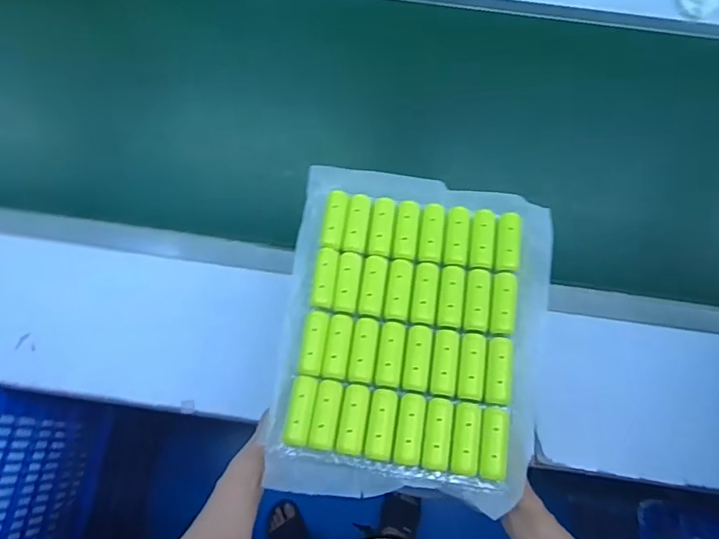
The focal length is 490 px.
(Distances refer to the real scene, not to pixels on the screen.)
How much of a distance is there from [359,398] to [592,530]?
1196mm

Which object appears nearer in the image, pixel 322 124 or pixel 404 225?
pixel 404 225

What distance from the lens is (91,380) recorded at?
2.658 ft

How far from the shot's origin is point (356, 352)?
1.927ft

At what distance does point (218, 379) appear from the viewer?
2.670 feet

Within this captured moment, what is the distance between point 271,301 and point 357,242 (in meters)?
0.291

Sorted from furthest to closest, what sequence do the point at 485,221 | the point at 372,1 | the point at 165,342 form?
the point at 372,1
the point at 165,342
the point at 485,221

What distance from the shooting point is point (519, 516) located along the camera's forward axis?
0.573m

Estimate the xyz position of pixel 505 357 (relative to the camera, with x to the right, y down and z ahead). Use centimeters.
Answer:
(17.0, 10.3, 57.2)

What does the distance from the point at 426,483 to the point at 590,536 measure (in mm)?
1120

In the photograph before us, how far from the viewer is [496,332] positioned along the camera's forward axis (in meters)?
0.598

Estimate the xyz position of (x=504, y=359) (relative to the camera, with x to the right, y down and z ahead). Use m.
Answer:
(0.168, 0.104, 0.572)

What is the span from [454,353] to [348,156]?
2.167ft

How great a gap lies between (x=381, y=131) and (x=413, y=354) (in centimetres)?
67.2

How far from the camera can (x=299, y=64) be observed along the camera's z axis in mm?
1067

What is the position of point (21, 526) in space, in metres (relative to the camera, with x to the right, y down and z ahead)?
(-0.598, 0.455, 0.880)

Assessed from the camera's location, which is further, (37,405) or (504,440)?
(37,405)

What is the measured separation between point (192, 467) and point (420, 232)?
129.9 cm

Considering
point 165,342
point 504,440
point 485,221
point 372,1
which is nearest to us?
point 504,440

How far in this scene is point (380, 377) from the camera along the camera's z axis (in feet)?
1.915

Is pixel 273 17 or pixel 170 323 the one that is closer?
pixel 170 323

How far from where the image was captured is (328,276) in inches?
24.21

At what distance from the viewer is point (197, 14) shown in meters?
1.026
